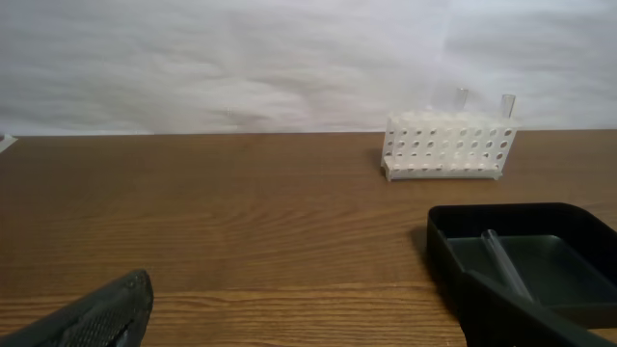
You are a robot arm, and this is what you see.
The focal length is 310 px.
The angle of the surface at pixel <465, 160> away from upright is 2 deg.
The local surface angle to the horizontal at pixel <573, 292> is 2 deg.
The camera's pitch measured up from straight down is 59 deg.
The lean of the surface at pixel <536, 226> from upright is 6 deg.
